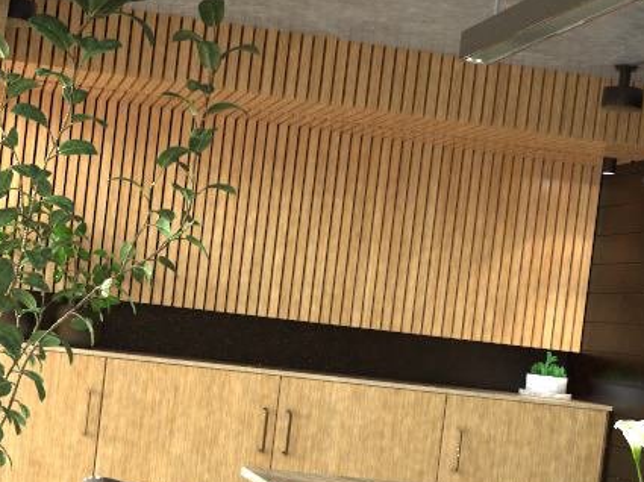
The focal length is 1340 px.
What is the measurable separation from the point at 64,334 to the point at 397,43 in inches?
117

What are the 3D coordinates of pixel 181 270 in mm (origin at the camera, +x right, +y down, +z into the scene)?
(-1033, 214, 9850)

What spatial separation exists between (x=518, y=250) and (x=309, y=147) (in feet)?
5.93

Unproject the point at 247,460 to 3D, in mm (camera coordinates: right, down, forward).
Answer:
(-512, 1527, 9315)

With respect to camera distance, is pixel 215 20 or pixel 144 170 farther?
pixel 144 170

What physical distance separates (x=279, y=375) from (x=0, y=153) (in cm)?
261

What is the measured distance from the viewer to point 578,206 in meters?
10.7

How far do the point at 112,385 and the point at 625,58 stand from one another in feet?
12.9

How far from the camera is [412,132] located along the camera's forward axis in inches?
390

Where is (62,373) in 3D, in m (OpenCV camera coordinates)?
(-1.76, 0.90, 9.00)

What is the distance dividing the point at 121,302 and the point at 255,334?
3.43 ft

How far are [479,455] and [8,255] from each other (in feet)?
12.1

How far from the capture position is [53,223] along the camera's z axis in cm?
757

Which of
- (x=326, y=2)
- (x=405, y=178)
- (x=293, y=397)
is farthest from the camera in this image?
(x=405, y=178)

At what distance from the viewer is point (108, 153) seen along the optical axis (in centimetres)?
974

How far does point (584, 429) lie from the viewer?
996cm

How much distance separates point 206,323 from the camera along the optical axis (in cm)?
1009

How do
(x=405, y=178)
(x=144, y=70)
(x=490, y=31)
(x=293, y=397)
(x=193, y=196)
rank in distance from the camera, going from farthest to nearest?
(x=405, y=178), (x=293, y=397), (x=144, y=70), (x=193, y=196), (x=490, y=31)

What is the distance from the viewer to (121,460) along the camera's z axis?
29.8 ft

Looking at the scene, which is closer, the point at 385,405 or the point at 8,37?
the point at 8,37

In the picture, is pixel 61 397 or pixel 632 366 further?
pixel 632 366

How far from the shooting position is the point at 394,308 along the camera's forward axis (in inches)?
404

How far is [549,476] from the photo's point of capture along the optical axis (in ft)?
32.4
